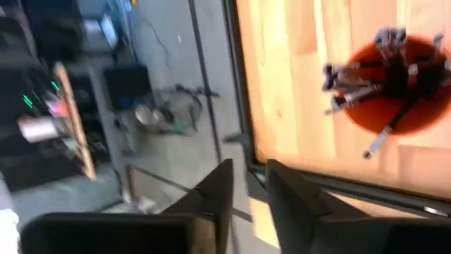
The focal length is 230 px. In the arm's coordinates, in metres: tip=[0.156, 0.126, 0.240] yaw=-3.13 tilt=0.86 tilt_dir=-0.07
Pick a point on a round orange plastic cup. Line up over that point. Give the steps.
Round orange plastic cup: at (394, 106)
Going straight down, the gripper lands at: (367, 118)
Error right in the picture ≈ 0.015 m
Error up in the picture ≈ 0.011 m
Picture right, in the arm's axes = (cos(yaw), sin(yaw)) = (cos(-3.13), sin(-3.13)) = (-1.000, -0.012)
Picture up, in the arm's axes = (-sin(yaw), cos(yaw)) = (0.012, -1.000)
Move = error right · picture right + error up · picture up = 0.015 · (-1.000, -0.012) + 0.011 · (0.012, -1.000) = (-0.015, -0.011) m
Target = tip + move = (0.156, 0.126) + (-0.015, -0.011) = (0.141, 0.115) m
Distance to move = √((-0.015)² + (-0.011)²) = 0.019 m
Lined up before moving (within 0.02 m)? 0.019 < 0.02, so yes
